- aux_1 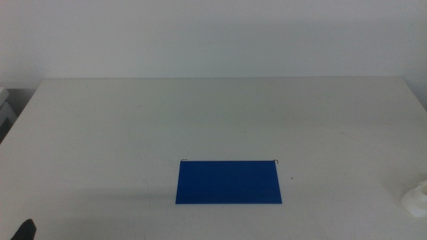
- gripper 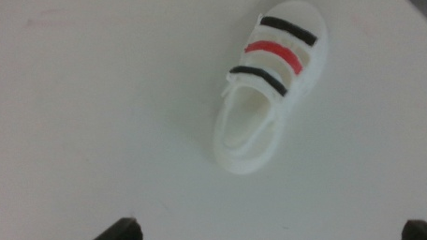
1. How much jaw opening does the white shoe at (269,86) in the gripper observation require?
49 millimetres wide.
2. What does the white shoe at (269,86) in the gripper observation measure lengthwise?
I'd put the white shoe at (269,86) in the gripper observation at 129 millimetres.
